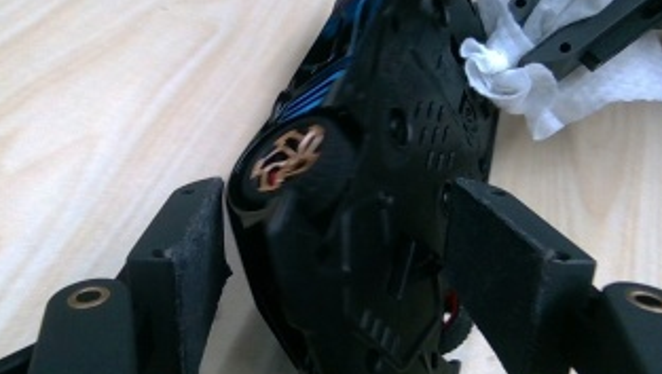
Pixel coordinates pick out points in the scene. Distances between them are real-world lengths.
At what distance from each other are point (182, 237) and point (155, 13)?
14.7 cm

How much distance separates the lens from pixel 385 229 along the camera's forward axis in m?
0.086

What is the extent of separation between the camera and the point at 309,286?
0.076 metres

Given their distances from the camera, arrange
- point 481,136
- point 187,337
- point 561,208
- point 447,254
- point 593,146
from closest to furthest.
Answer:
point 187,337 → point 447,254 → point 481,136 → point 561,208 → point 593,146

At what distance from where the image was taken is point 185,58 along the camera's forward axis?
17.3cm

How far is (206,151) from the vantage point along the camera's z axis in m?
0.151

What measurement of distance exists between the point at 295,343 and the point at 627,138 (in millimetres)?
183

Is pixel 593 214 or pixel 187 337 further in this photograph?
pixel 593 214

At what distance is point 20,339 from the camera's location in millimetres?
107

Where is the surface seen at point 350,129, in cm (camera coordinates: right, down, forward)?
(0.3, -1.0, 8.5)

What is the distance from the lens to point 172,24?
0.183 metres

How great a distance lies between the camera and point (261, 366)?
0.116 m

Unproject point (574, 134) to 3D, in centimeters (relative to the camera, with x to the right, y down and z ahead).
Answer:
(9.9, -2.2, 19.5)

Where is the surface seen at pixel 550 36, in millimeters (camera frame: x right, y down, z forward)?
(66, -45, 143)

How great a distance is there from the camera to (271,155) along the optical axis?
86mm

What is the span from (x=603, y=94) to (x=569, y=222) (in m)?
0.045

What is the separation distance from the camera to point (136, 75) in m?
0.163

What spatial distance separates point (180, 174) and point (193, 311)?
7.7cm

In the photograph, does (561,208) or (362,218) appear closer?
(362,218)

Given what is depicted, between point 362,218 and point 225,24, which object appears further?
point 225,24

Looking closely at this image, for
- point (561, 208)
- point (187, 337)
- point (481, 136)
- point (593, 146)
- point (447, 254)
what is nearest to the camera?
point (187, 337)

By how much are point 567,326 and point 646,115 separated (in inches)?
7.26

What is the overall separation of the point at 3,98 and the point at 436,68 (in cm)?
13.9
